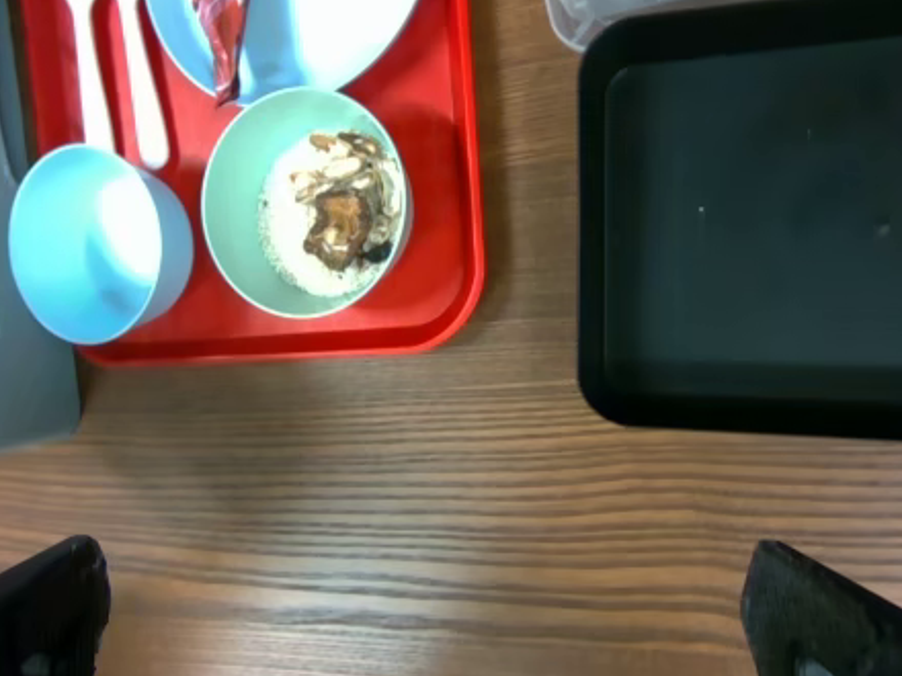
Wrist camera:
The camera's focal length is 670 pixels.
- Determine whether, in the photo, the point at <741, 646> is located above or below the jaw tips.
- In the photo, the point at <741, 646> is below the jaw tips.
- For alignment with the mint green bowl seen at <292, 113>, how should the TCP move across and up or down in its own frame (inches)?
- Go 2.9 inches left and 1.1 inches up.
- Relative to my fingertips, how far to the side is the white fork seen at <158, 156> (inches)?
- 6.7 inches left, roughly.
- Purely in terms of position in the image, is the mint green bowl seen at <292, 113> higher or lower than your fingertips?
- In the image, the mint green bowl seen at <292, 113> appears higher than the fingertips.
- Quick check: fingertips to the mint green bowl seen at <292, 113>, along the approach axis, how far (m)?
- Still 0.306 meters.
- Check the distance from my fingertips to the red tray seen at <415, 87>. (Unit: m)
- Around 0.321 meters, I'd say.
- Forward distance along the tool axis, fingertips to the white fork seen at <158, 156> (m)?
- Approx. 0.355 meters.
